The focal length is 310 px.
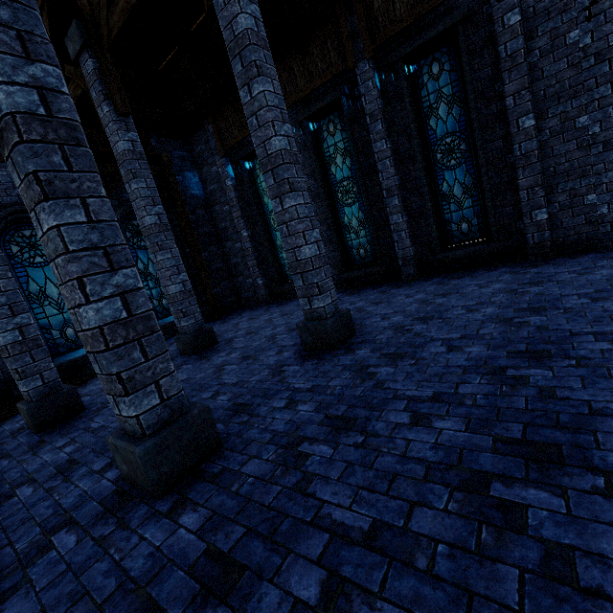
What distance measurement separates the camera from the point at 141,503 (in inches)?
103

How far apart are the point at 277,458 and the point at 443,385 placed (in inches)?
69.7

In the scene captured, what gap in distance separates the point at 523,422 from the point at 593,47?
24.5ft

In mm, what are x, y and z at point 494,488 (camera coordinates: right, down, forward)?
(1136, 1096, 1851)

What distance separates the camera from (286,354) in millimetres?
5434

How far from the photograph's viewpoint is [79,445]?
4.14 m

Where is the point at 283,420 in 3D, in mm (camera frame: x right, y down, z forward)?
(-241, 1226, 3283)

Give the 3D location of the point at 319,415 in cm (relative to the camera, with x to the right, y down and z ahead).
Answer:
(13, 113, 320)

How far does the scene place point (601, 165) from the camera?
602cm

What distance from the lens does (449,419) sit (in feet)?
8.43

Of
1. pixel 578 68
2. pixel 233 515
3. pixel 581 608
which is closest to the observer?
pixel 581 608

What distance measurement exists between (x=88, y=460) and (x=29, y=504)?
2.03ft

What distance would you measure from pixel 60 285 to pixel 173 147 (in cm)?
1132

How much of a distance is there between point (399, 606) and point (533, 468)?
116 centimetres

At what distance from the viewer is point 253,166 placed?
1133 centimetres

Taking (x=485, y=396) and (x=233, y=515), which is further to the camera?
(x=485, y=396)

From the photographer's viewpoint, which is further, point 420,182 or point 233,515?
point 420,182

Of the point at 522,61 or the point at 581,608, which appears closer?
the point at 581,608

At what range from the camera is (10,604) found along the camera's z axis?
2.01m

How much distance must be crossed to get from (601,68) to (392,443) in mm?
7908

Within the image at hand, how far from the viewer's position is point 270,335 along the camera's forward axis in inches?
281

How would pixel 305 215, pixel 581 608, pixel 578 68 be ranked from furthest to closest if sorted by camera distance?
pixel 578 68
pixel 305 215
pixel 581 608

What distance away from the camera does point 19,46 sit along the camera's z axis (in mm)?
2250
